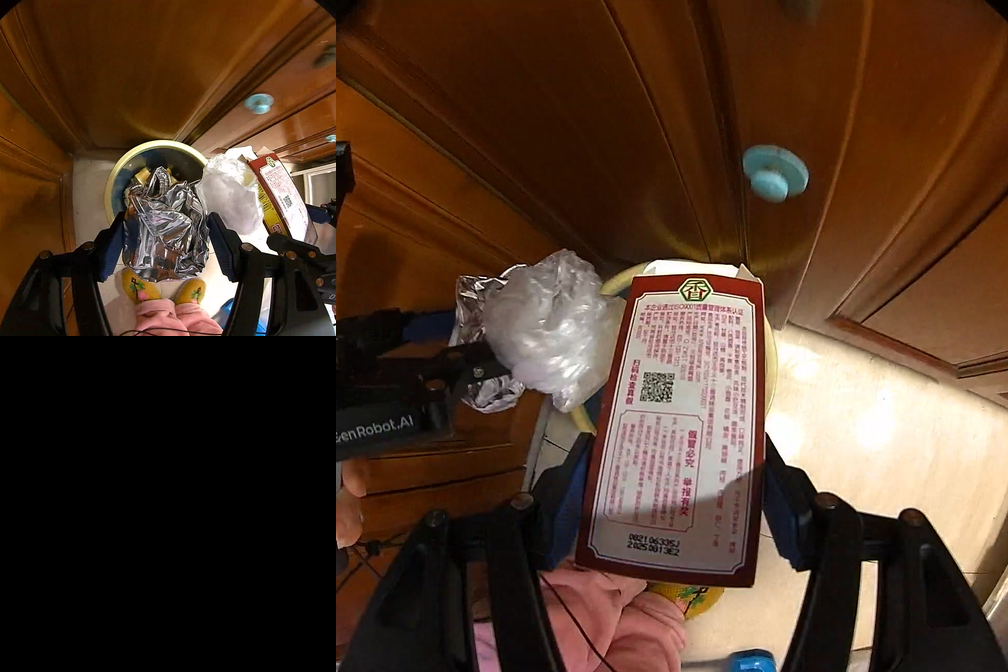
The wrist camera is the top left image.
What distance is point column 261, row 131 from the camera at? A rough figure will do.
Around 12 in.
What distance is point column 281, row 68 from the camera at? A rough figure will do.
Around 4 in.
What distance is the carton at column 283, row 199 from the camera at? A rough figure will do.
Around 4 in.
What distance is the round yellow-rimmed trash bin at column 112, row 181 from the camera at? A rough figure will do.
Around 11 in.
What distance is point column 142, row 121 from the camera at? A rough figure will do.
Around 10 in.
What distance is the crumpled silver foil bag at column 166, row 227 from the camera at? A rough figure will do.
Around 4 in.
